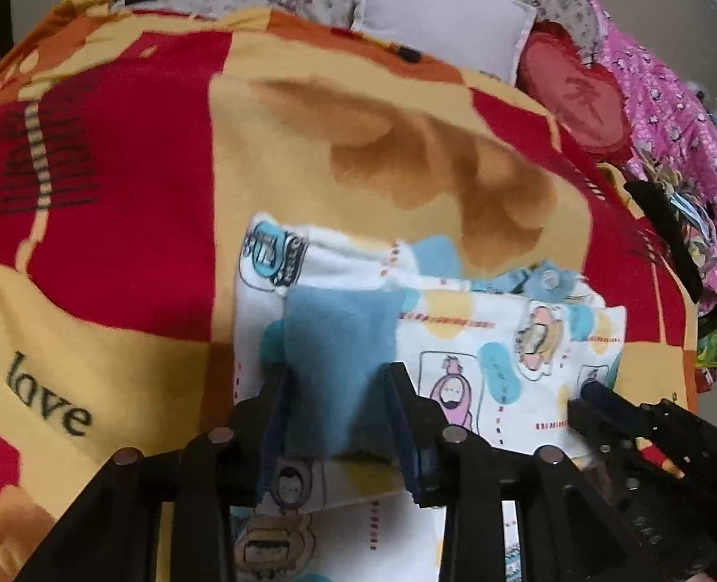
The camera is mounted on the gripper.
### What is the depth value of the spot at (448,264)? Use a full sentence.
The spot at (448,264) lies at roughly 15.2 centimeters from the camera.

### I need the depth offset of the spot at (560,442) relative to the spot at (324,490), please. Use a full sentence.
From the viewpoint, the spot at (560,442) is farther than the spot at (324,490) by approximately 3.6 centimeters.

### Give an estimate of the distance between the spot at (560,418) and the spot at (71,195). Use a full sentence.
Going straight from the spot at (560,418) to the spot at (71,195) covers 30.6 centimeters.

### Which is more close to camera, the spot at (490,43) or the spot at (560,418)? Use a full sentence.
Of the spot at (490,43) and the spot at (560,418), the lower depth value goes to the spot at (560,418).

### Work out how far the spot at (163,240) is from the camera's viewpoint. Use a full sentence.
From where the picture was taken, the spot at (163,240) is about 14.0 centimeters away.

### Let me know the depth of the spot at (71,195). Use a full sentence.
The z-distance from the camera to the spot at (71,195) is 13.1 centimeters.

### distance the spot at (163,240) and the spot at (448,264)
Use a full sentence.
The 3D distance between the spot at (163,240) and the spot at (448,264) comes to 14.0 centimeters.

